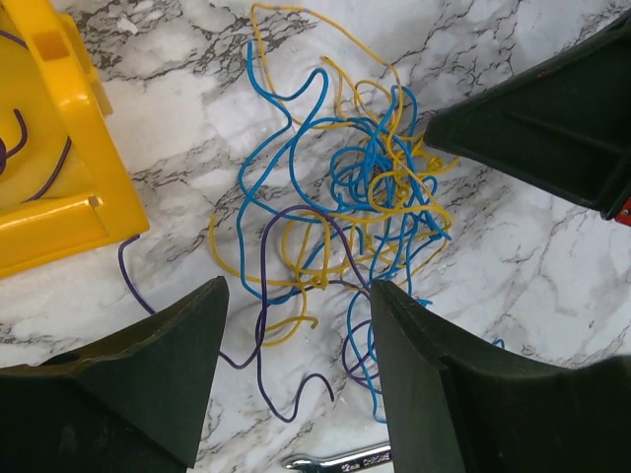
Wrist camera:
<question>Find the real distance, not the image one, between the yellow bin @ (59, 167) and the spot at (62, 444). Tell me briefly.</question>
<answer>Best guess: 14.7cm.</answer>
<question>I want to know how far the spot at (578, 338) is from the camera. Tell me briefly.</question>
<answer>The spot at (578, 338) sits about 30.0cm away.</answer>
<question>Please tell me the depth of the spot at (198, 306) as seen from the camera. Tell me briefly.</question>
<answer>About 10.9cm.</answer>
